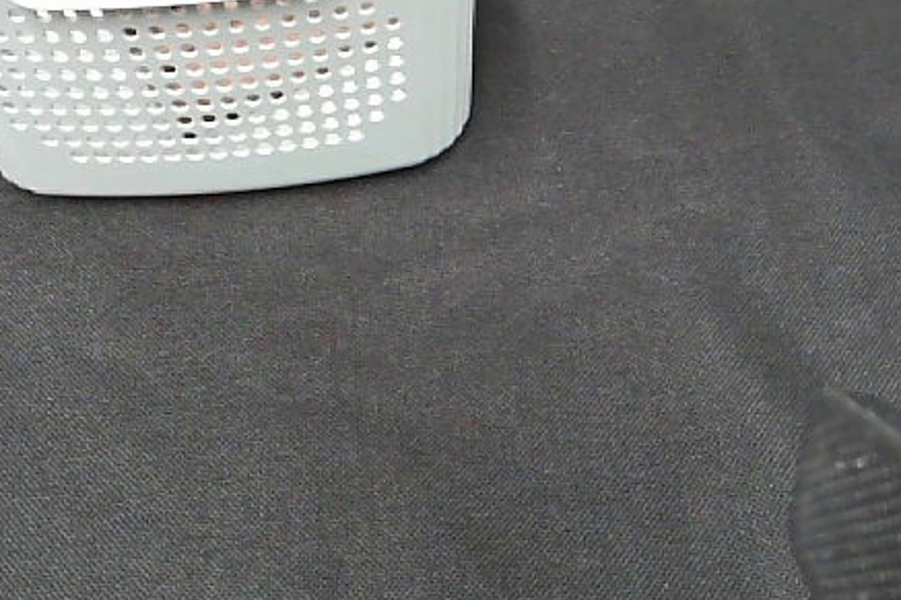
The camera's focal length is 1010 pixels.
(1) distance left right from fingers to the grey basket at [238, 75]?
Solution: It's 61 millimetres to the left.
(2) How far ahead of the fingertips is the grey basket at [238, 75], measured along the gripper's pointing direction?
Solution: 308 millimetres more.
